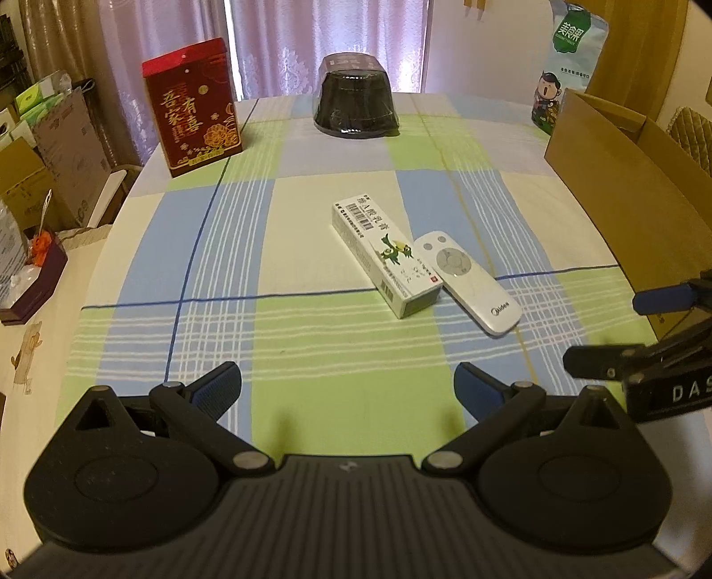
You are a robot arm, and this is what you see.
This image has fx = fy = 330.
Q: Provide the 3D position vector of the white remote in the camera's frame, axes x right, y down, z forward, in centimetres.
A: (10.8, 0.7, 26.1)
